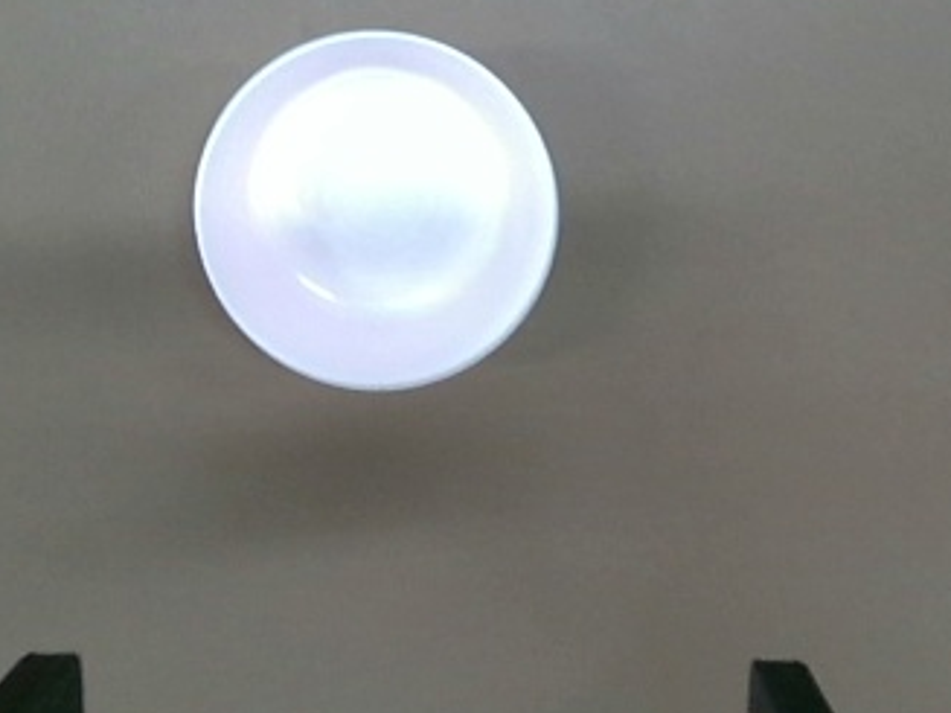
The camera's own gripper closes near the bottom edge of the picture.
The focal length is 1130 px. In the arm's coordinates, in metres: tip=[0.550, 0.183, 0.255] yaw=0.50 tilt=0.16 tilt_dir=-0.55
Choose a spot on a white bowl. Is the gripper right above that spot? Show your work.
White bowl: at (376, 199)
Going straight down, the gripper lands at: (407, 267)
Gap right in the image ≈ -0.010 m
Gap up in the image ≈ 0.026 m
Image right, in the arm's axes = (cos(yaw), sin(yaw)) = (cos(0.50), sin(0.50)) = (0.878, 0.479)
Image up, in the arm's axes = (-sin(yaw), cos(yaw)) = (-0.479, 0.878)
Move = gap right · image right + gap up · image up = -0.010 · (0.878, 0.479) + 0.026 · (-0.479, 0.878) = (-0.021, 0.018) m
Goal = tip + move = (0.550, 0.183) + (-0.021, 0.018) = (0.529, 0.201) m
Distance to move = √((-0.021)² + 0.018²) = 0.028 m
Lined up (within 0.02 m)? 0.028 ≥ 0.02, so no
